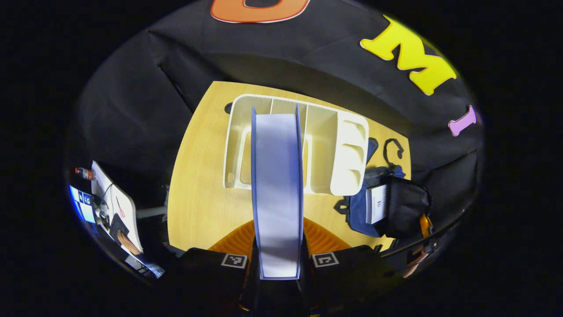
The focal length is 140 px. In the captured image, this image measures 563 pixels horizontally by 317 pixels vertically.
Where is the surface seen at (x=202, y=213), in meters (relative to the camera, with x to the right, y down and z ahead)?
(-0.223, 0.173, 0.326)

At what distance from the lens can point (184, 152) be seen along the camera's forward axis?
35.1 centimetres

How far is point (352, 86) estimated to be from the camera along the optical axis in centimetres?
35.3

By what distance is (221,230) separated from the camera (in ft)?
1.07

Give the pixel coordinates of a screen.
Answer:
[83, 207]

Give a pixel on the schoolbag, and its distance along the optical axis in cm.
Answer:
(387, 207), 39.8 cm

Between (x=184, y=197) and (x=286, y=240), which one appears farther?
(x=184, y=197)

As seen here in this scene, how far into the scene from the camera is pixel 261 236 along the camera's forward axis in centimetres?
10.0

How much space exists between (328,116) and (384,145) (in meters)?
0.40

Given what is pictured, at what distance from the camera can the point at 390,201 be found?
38.1 cm

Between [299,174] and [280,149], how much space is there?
0.03 metres

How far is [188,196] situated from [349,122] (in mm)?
475

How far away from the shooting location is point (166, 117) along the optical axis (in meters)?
0.50

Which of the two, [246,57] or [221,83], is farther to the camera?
[221,83]

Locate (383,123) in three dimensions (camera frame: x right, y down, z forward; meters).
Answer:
(0.471, -0.190, 0.491)

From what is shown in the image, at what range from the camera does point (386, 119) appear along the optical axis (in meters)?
0.46

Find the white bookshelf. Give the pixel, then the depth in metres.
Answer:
(343,149), 0.280 metres

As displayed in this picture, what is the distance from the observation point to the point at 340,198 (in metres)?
0.41

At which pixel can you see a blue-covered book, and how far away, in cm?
(277,185), 10.8 cm

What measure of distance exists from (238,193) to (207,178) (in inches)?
3.89

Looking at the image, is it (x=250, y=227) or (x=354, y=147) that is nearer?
(x=250, y=227)
